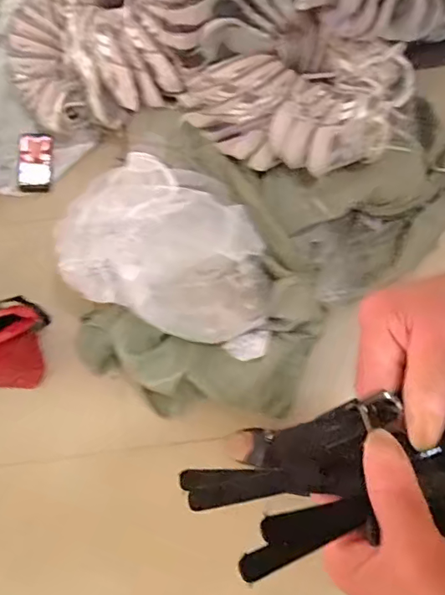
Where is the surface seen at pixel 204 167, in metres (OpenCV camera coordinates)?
(-0.040, -0.289, 1.128)

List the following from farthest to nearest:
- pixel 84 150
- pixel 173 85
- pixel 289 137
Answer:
pixel 84 150 → pixel 173 85 → pixel 289 137

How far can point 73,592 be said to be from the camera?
1.105 metres

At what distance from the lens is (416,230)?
1.246 meters

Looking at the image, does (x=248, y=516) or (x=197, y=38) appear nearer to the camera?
(x=197, y=38)

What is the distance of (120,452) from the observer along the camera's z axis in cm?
117.5

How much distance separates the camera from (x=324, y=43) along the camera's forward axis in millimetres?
1069

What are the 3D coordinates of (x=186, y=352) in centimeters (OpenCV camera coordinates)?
(-7.8, 12.1, 109.3)

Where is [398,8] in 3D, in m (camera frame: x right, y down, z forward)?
(0.364, -0.594, 1.057)

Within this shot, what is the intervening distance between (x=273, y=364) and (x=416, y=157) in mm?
596

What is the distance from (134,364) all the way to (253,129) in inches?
21.92

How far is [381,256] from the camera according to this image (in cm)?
121.9

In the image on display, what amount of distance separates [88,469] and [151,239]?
23.28 inches

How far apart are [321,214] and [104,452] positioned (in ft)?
2.448

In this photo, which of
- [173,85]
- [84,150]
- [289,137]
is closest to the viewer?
[289,137]

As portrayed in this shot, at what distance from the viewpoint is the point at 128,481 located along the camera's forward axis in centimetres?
116.9

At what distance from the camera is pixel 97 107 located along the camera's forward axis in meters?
1.211

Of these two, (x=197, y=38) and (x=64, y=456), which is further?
(x=64, y=456)

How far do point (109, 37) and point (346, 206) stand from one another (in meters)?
0.633

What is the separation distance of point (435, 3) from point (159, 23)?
1.898 ft

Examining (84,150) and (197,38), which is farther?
(84,150)

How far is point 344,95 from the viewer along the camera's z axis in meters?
1.042

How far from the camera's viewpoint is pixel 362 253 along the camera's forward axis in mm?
1196
